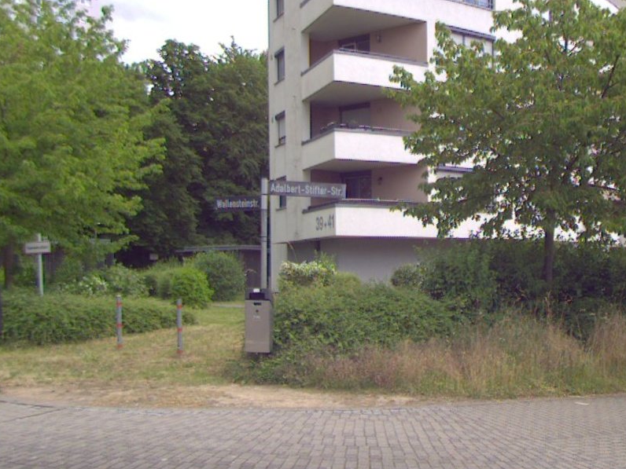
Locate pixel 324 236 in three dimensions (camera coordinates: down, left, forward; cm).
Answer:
(9, -53, 3186)

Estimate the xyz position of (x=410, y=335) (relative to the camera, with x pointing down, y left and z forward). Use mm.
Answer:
(1417, -1424, 11099)

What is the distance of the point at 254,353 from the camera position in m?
10.6

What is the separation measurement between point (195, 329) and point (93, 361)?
337cm

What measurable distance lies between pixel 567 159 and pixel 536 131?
2037mm

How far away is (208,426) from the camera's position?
7515 millimetres

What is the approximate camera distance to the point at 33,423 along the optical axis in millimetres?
7895

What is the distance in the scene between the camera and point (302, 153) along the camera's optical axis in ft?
106

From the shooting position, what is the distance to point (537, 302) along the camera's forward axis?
42.3ft

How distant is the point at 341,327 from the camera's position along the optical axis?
10.7 meters

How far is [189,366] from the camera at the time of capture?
1157 centimetres

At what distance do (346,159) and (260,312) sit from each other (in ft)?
70.4

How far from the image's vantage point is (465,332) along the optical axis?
1082cm

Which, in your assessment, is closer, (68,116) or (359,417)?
(359,417)

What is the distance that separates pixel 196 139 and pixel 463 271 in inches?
2002

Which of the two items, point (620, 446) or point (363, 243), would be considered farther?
point (363, 243)

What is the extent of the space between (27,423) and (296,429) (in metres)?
2.73

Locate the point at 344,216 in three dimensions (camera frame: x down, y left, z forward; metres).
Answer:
(-0.63, -1.23, 29.44)

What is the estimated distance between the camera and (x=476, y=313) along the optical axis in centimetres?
1149

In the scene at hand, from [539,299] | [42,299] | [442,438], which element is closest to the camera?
[442,438]

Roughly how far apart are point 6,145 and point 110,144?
1.82 m

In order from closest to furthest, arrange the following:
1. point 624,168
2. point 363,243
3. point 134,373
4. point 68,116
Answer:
point 134,373
point 624,168
point 68,116
point 363,243

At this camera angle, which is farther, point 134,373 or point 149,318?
point 149,318
